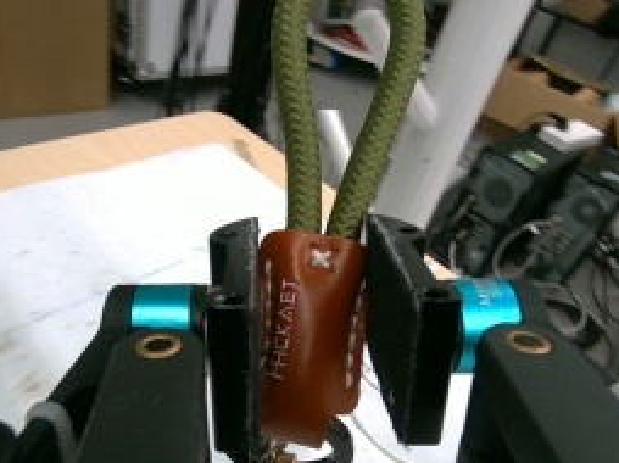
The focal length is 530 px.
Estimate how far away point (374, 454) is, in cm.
27.6
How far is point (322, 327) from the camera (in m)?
0.106
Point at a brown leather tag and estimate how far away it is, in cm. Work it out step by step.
Location: (310, 261)
Opposite edges: (311, 235), (311, 444)
Span in the image = 444 - 235 = 209 px
Actual span ~ 4.2 cm
Depth = focal length * actual span / span in the image = 530 * 4.2 / 209 = 10.7 cm
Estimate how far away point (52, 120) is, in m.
1.797
